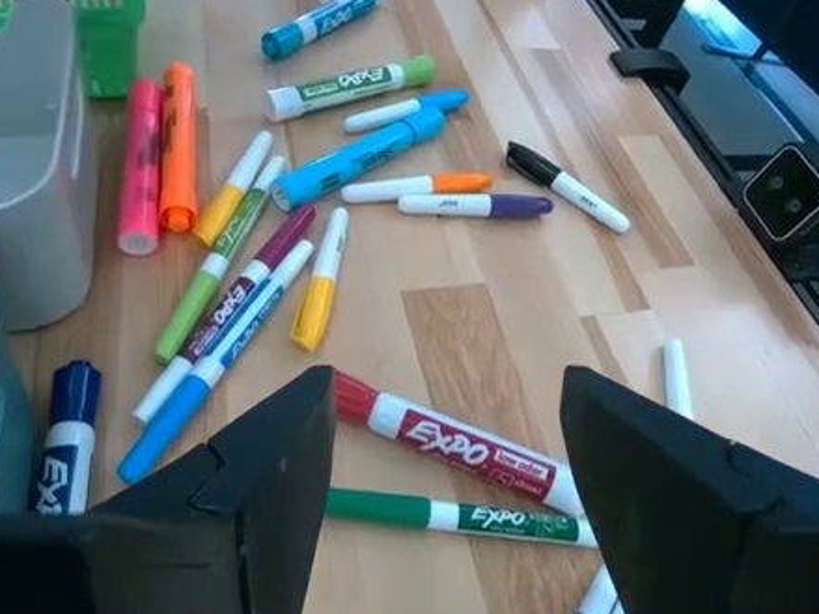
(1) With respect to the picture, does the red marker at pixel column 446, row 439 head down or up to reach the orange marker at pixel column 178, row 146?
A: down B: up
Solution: B
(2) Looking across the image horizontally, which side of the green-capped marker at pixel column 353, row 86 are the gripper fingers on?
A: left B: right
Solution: B
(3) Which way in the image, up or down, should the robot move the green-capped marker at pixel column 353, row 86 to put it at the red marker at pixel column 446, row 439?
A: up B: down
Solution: B
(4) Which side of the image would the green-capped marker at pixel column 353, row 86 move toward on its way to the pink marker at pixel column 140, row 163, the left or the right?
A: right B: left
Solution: B
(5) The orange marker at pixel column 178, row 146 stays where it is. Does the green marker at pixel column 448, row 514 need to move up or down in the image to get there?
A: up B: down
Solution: A
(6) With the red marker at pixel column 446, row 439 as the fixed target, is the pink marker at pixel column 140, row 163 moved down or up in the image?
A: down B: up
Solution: A
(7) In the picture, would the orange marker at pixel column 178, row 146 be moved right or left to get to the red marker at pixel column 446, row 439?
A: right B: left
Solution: A
